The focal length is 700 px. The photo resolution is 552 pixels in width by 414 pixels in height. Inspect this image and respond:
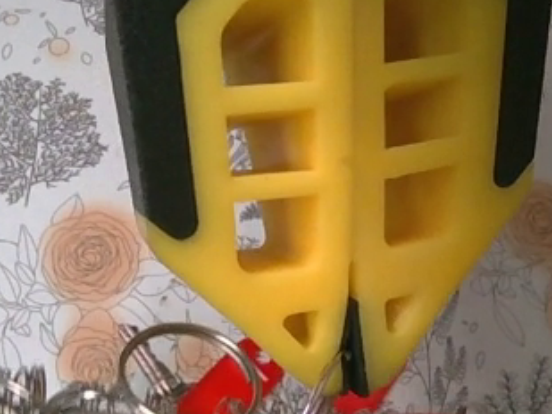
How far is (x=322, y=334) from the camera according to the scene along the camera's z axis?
94 millimetres

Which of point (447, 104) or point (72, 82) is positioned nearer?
point (447, 104)

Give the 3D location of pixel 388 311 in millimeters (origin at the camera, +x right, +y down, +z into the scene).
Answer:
(16, 15, 99)

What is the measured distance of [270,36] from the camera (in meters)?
0.09

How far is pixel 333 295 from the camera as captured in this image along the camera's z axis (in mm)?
92

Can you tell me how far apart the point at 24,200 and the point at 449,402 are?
0.621 feet

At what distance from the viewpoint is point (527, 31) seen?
86mm

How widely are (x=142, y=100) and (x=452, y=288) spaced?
5.1 centimetres

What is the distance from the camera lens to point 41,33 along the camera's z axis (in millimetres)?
310

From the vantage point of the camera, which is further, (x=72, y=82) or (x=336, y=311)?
(x=72, y=82)

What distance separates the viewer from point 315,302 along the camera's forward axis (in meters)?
0.09

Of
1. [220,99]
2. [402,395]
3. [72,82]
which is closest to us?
[220,99]

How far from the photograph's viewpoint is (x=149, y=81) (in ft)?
0.25

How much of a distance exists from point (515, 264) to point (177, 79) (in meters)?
0.26

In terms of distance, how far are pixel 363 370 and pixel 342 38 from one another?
4.6 centimetres

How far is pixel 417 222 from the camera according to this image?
100mm

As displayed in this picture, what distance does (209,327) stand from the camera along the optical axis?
271 mm

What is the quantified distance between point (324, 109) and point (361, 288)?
26 millimetres

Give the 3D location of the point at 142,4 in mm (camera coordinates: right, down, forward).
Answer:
(-14, -21, 72)

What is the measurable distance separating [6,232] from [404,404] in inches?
6.78

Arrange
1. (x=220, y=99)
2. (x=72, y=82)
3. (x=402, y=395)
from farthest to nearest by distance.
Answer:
(x=72, y=82), (x=402, y=395), (x=220, y=99)

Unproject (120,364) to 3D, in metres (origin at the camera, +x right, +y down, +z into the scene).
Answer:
(-0.058, 0.059, 0.261)

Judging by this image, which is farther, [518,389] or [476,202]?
[518,389]
